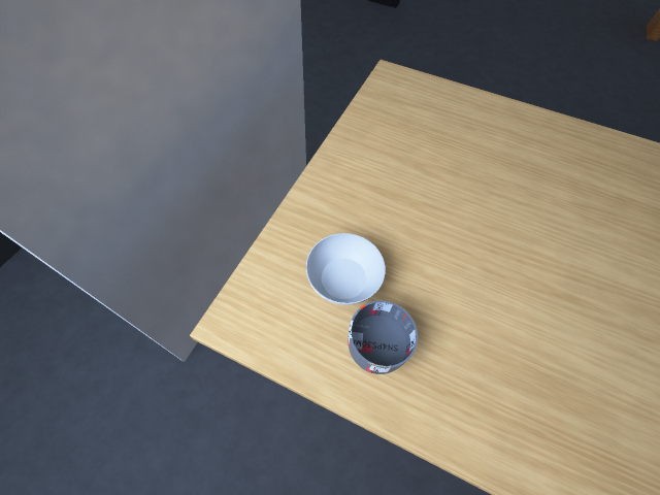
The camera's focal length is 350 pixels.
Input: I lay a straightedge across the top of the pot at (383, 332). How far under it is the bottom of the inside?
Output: 6.4 cm
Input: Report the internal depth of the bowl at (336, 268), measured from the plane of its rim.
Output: 5.2 cm
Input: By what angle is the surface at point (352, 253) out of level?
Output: 50 degrees
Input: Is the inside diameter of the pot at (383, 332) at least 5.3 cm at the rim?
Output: yes
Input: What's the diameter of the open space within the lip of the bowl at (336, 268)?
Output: 15.2 cm
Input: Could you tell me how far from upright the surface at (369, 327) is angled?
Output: 90 degrees
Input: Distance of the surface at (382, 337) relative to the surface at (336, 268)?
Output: 17.0 cm
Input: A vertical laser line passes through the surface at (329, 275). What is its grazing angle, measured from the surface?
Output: 90 degrees
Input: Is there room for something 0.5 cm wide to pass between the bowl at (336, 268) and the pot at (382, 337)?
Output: yes
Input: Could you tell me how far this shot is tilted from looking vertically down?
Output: 31 degrees
